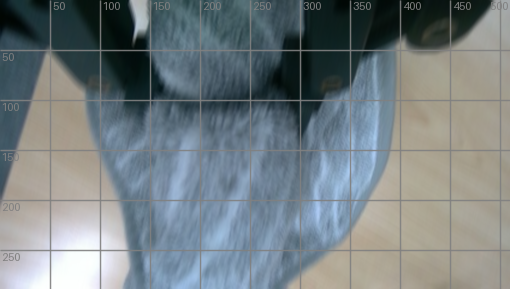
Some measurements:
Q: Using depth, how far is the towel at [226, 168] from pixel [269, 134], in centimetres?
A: 1.6 cm.
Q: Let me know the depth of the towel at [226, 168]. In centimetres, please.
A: 7.9 cm.
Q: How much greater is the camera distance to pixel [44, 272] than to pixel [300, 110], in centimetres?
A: 22.2 cm.
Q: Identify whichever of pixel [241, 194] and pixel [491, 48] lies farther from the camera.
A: Pixel [491, 48].
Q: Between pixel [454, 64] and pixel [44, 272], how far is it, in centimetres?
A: 46.5 cm.
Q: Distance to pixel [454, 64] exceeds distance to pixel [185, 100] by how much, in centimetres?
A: 12.6 cm.
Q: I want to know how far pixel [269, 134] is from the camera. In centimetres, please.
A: 7.8 cm.
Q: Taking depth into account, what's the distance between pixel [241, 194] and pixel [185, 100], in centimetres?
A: 3.3 cm.
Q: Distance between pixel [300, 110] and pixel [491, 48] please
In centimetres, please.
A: 21.2 cm.
